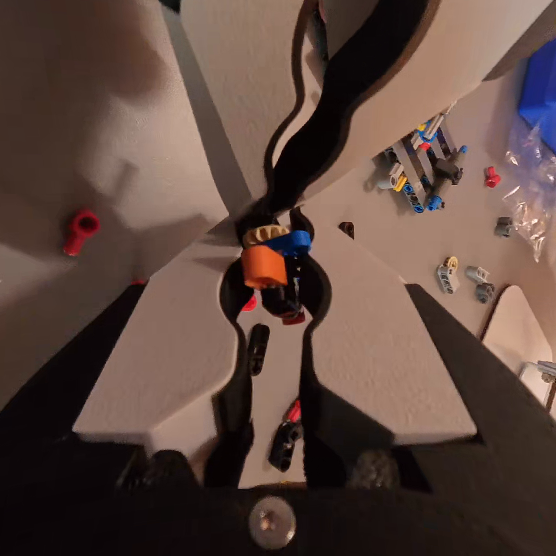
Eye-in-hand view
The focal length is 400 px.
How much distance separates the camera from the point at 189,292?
92 mm

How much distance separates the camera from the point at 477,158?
288 mm

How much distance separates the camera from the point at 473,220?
298 mm

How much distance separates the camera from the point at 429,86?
74 mm

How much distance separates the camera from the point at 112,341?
80 mm

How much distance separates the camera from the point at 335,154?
87 mm

